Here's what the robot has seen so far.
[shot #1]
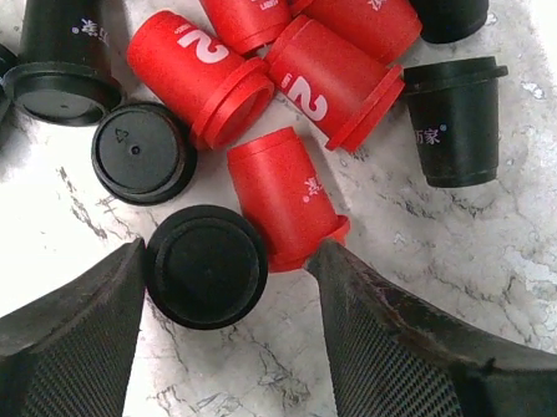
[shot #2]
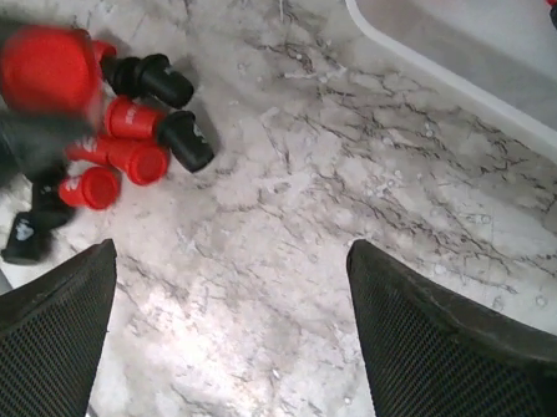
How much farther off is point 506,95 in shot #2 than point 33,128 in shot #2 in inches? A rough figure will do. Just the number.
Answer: 6
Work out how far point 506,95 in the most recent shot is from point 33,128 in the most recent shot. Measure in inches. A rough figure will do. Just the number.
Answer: 11
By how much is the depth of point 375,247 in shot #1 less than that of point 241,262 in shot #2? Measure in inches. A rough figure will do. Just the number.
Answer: 6
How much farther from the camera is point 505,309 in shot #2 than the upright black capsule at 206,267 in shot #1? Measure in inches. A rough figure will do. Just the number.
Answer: 6
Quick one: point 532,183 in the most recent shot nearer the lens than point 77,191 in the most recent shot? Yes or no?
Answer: yes
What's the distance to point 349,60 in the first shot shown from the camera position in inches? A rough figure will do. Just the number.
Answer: 6
